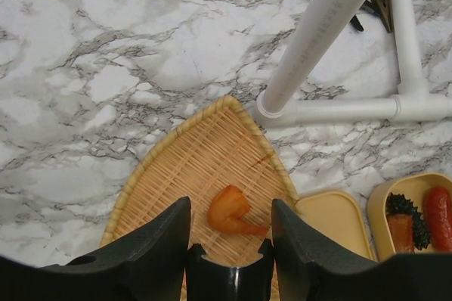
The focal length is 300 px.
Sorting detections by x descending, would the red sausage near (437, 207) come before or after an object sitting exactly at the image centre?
before
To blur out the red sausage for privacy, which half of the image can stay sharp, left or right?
left
